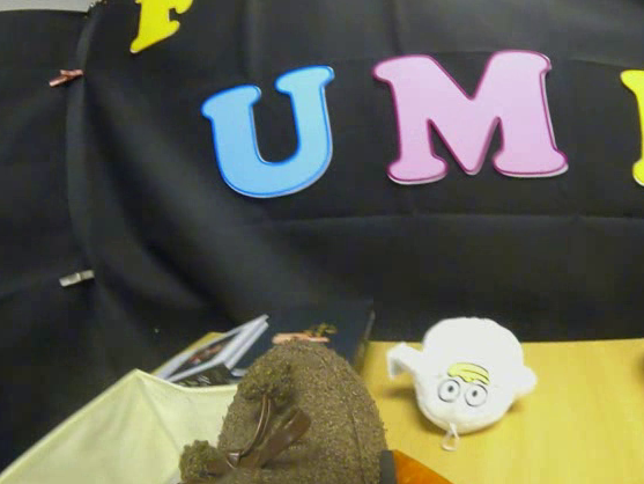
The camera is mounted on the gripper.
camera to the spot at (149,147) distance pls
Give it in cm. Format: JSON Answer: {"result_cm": 90.1}
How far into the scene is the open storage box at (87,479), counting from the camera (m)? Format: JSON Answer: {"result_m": 0.264}
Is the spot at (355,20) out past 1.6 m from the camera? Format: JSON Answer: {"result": false}
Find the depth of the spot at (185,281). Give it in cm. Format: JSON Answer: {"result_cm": 93.1}
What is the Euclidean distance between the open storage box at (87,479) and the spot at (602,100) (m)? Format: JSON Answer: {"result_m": 1.057}
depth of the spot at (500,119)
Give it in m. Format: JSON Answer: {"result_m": 0.648}
